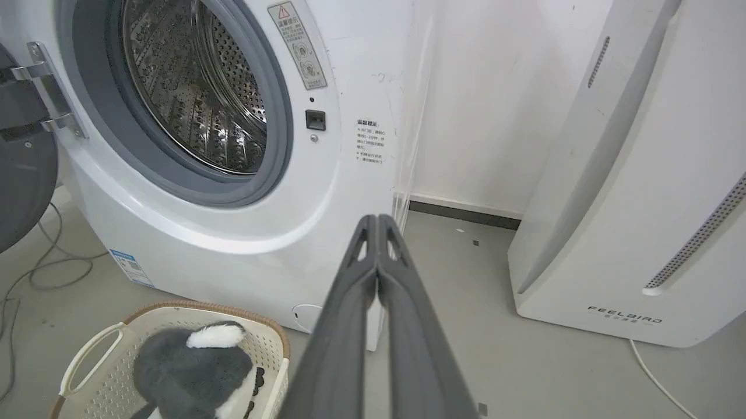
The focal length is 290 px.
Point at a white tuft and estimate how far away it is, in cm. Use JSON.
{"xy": [224, 335], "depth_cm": 48.4}
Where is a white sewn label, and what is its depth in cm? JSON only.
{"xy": [371, 134], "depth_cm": 30.0}
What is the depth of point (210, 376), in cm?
44.0
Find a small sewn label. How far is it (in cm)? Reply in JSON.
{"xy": [128, 263], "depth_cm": 61.8}
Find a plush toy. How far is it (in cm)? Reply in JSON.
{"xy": [195, 376], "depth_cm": 43.6}
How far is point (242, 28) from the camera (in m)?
0.285
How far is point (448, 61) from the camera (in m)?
0.707
